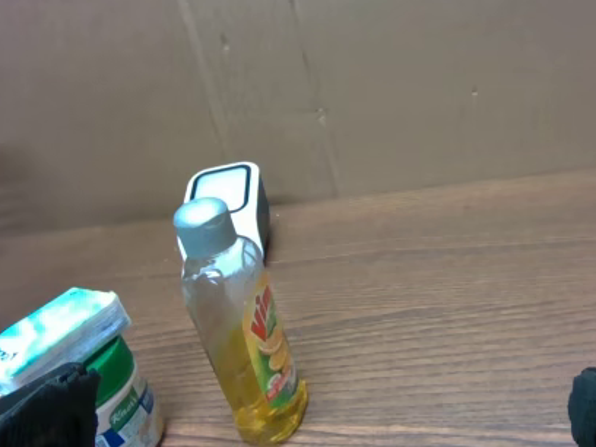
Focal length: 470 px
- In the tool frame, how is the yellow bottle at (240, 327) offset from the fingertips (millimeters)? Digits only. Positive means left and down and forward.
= +62, +103, +153
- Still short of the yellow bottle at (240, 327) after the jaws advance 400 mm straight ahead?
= No
